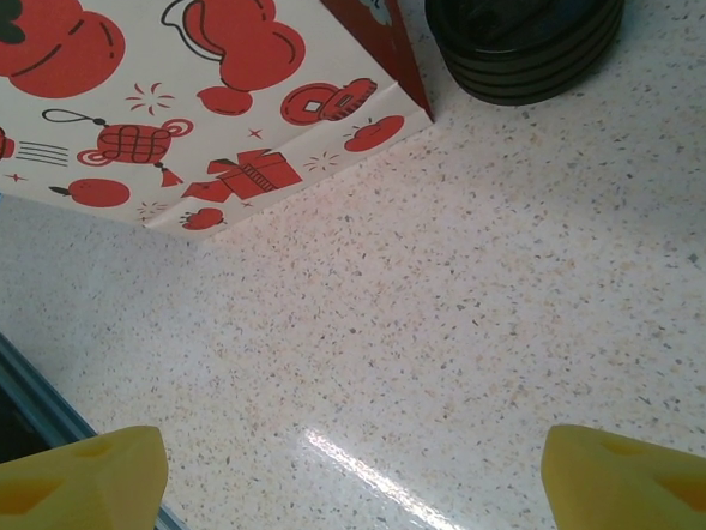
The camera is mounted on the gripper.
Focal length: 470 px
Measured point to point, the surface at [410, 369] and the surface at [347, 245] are 91 mm apart.
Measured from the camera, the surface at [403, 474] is 265 mm away.
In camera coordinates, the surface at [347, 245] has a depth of 311 mm.
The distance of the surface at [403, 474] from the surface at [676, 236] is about 186 mm.
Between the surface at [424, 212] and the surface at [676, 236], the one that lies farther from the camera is the surface at [424, 212].
